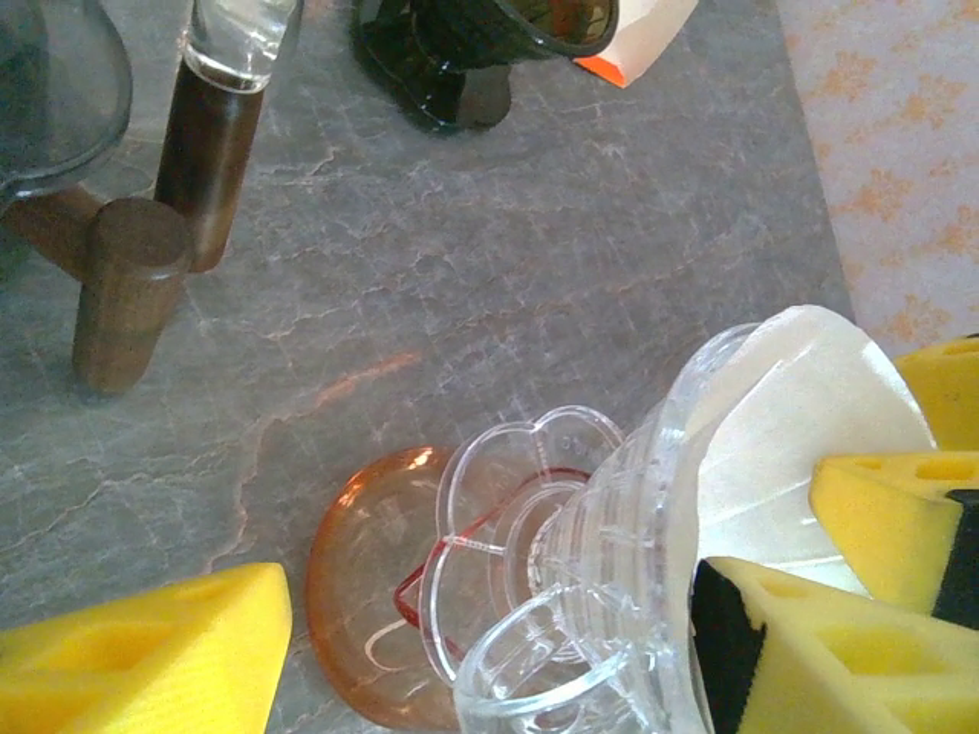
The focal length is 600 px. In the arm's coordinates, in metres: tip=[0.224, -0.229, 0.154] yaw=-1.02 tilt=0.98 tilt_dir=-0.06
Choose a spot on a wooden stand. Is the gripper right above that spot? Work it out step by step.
Wooden stand: pixel (139, 292)
Where the gripper would land: (216, 570)
Offset right in the image ≈ -0.046 m
Offset up in the image ≈ 0.059 m
Image right, in the arm's axes = (cos(yaw), sin(yaw)) = (cos(-1.02), sin(-1.02)) = (0.523, -0.852)
Image up, in the arm's axes = (-sin(yaw), cos(yaw)) = (0.852, 0.523)
Move = offset right · image right + offset up · image up = -0.046 · (0.523, -0.852) + 0.059 · (0.852, 0.523) = (0.026, 0.070) m
New position = tip + move = (0.224, -0.229) + (0.026, 0.070) = (0.250, -0.159) m
Distance to move = √(0.026² + 0.070²) = 0.075 m
Lined up (within 0.02 m)? 0.075 ≥ 0.02, so no
